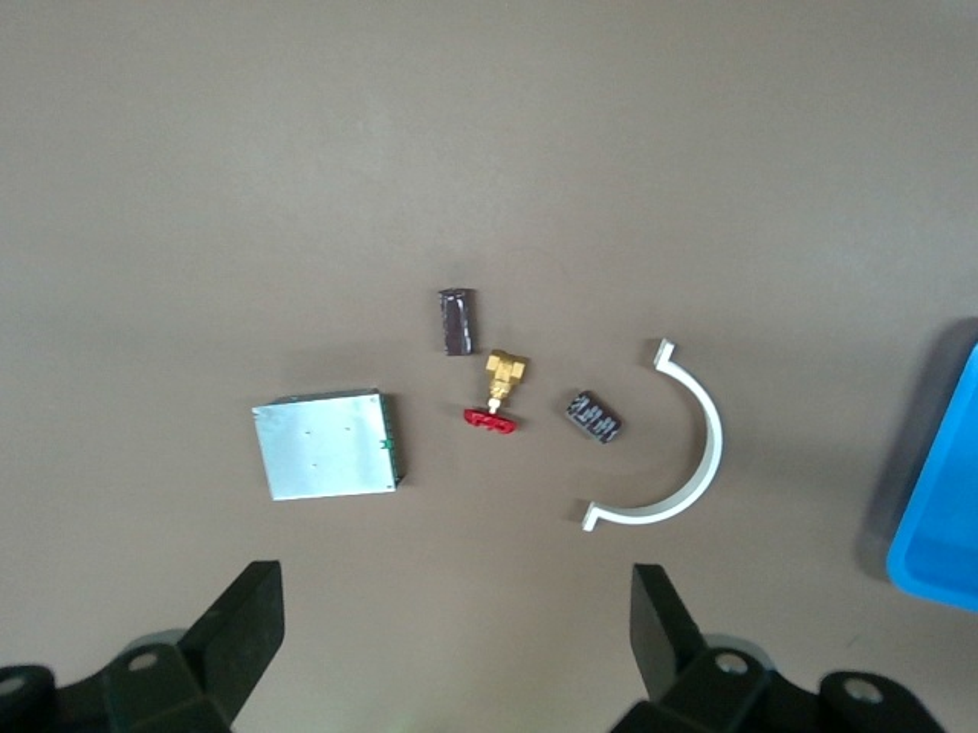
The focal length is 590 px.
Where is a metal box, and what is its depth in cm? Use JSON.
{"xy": [327, 443], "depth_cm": 57.8}
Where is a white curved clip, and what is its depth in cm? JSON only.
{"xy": [694, 487], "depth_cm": 56.2}
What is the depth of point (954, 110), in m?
0.493
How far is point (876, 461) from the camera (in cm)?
55.8
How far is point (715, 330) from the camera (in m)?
0.550
